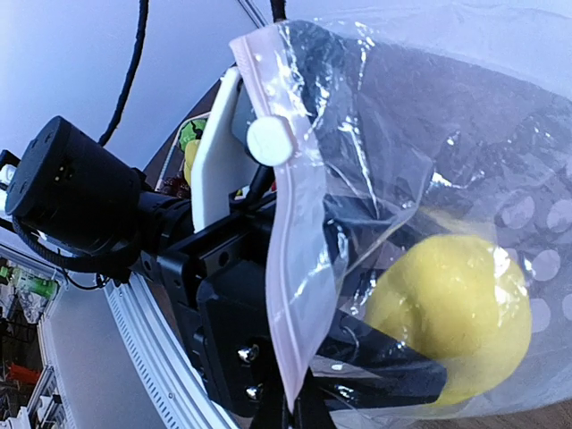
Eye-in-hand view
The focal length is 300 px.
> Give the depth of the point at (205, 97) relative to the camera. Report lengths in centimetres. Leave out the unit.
79.0
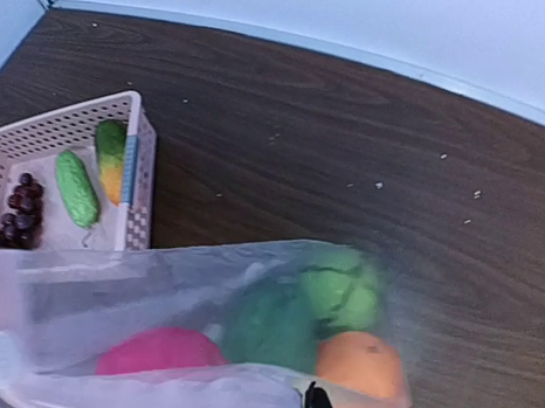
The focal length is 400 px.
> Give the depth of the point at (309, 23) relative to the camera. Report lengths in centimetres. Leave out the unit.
50.6
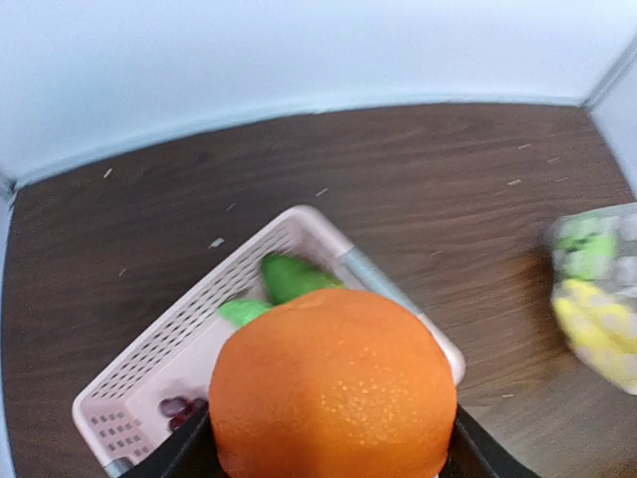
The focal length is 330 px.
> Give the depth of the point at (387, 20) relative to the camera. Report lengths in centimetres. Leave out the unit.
34.8
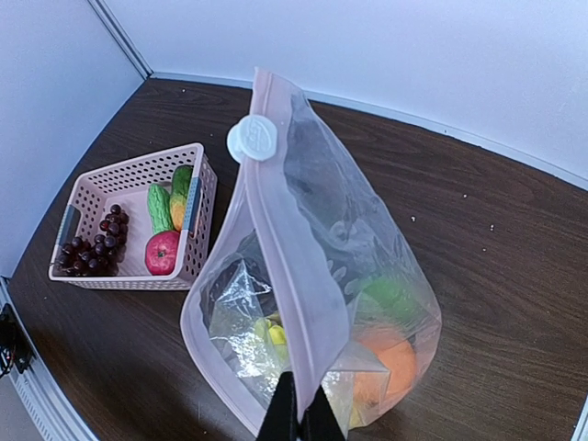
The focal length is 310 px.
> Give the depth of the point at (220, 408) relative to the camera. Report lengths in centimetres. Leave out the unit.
34.3
